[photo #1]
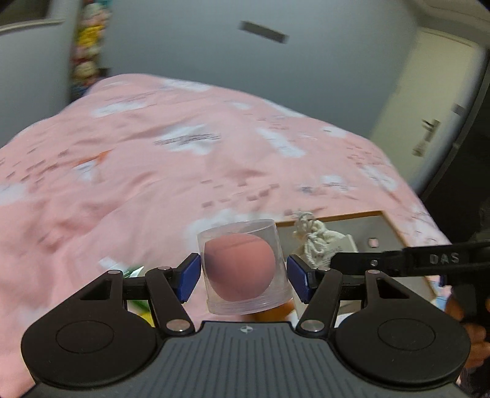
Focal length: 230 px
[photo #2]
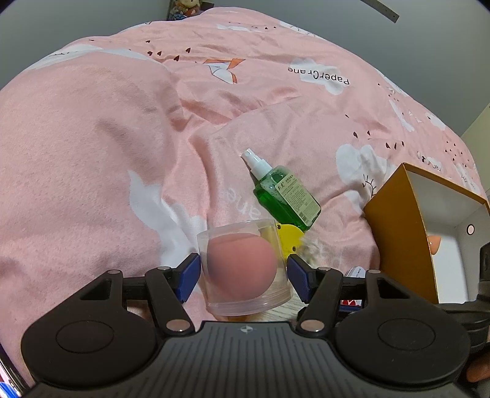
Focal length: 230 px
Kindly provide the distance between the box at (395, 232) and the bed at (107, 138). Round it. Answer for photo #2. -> approx. 0.3 metres
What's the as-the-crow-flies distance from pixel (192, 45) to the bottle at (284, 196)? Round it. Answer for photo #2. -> approx. 0.4 metres
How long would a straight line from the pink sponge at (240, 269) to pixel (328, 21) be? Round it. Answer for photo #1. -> approx. 2.5 metres
